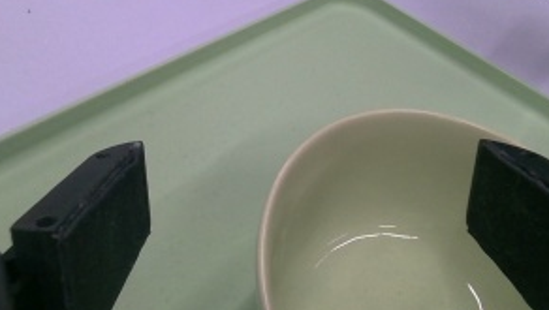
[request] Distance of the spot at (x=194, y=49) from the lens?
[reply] Approximately 22.7 cm.
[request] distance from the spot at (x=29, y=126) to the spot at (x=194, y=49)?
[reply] approx 9.4 cm
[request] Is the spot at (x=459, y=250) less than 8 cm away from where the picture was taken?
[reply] nope
